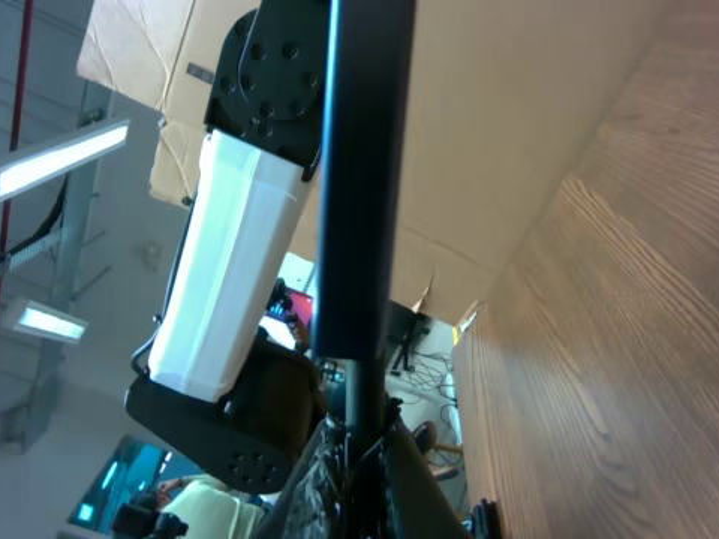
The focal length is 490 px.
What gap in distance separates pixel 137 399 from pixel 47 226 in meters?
4.694

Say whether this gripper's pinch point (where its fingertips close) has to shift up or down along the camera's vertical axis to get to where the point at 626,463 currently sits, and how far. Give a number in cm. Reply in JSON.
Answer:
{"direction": "down", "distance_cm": 14.5}

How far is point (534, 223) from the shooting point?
0.861m

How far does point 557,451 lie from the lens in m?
0.533

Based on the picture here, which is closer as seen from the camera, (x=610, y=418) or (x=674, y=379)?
(x=674, y=379)

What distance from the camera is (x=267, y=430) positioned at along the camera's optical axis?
0.328 metres

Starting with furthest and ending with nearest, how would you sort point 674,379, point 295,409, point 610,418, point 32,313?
point 32,313, point 610,418, point 674,379, point 295,409

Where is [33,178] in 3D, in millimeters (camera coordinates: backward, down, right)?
(-3149, -579, -2077)

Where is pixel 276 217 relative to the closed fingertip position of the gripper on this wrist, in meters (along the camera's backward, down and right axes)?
(-0.161, -0.061, -0.046)

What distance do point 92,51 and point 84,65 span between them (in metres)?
0.030

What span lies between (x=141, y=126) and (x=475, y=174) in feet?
13.352

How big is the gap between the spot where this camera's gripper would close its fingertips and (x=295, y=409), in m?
0.276

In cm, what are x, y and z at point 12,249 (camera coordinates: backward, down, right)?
(-404.8, -16.5, -283.7)

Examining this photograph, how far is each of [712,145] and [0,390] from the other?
5.888 meters

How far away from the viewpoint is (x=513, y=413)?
0.656 m

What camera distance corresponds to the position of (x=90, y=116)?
3859mm

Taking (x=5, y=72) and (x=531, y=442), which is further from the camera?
(x=5, y=72)

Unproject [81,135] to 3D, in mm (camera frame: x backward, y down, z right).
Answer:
(-3399, -927, -1916)

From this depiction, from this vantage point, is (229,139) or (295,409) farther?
(295,409)

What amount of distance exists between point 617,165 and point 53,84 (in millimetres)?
4161

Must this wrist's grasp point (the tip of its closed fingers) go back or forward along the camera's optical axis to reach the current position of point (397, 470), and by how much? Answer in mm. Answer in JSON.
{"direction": "back", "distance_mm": 24}

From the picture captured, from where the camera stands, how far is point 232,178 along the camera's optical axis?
0.809 feet

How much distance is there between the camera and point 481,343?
0.848 m

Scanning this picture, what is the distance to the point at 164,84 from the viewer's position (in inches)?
33.51

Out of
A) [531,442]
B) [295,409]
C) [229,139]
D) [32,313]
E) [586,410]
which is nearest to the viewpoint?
[229,139]

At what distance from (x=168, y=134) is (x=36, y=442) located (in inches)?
224.30

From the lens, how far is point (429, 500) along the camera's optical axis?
63mm
